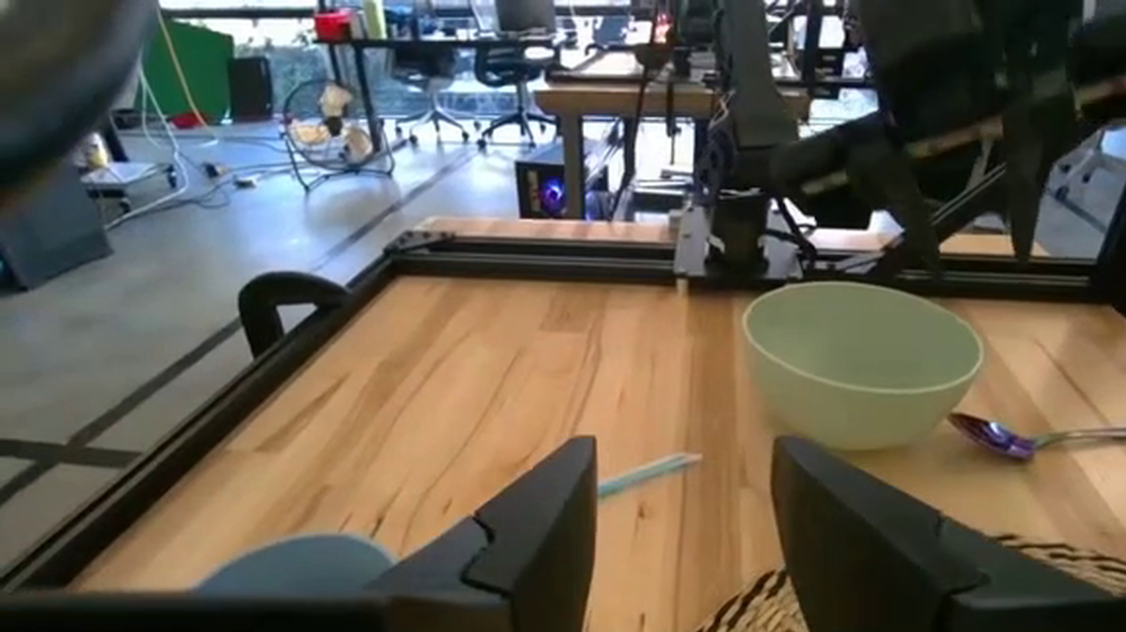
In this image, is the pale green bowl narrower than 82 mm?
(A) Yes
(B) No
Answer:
B
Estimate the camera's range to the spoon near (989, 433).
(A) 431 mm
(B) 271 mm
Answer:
A
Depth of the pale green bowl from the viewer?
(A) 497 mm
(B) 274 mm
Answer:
A
